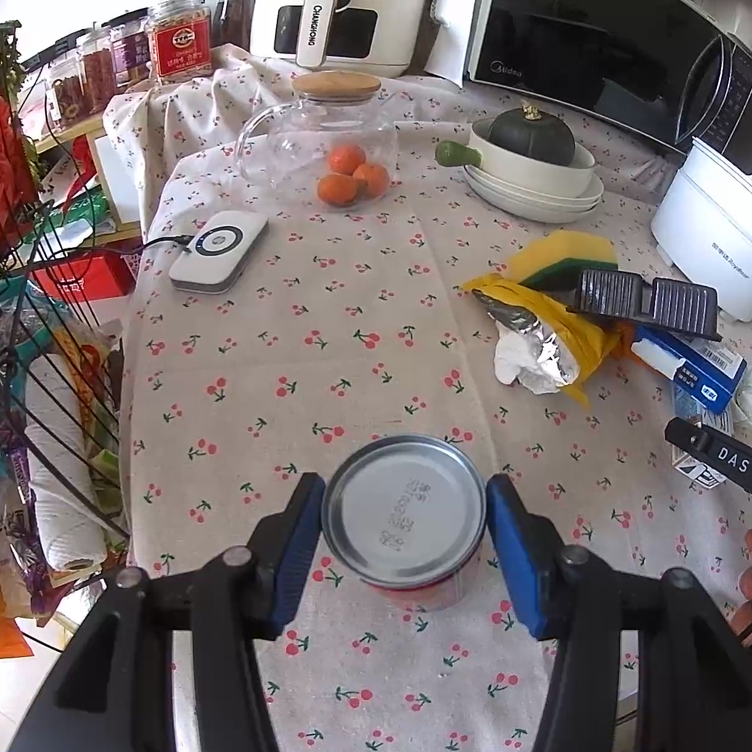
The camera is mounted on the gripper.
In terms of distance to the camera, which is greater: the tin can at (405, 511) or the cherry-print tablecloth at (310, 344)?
Between the tin can at (405, 511) and the cherry-print tablecloth at (310, 344), the greater distance from the camera belongs to the cherry-print tablecloth.
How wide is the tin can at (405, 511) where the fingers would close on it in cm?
Measured across, the tin can at (405, 511) comes to 4.8 centimetres.
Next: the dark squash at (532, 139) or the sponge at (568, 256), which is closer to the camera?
Between the sponge at (568, 256) and the dark squash at (532, 139), the nearer to the camera turns out to be the sponge.
